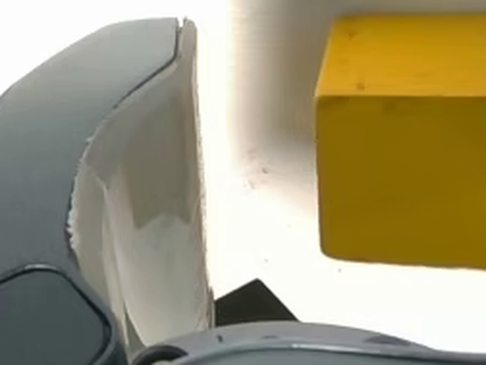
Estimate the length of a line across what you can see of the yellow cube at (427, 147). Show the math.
Actual size ≈ 5.4 cm
Endpoints: (427, 16), (427, 265)
Size in the image = 265 - 16 = 249 px
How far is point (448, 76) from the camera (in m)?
0.144
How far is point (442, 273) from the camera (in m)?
0.202
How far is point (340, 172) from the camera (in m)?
0.150
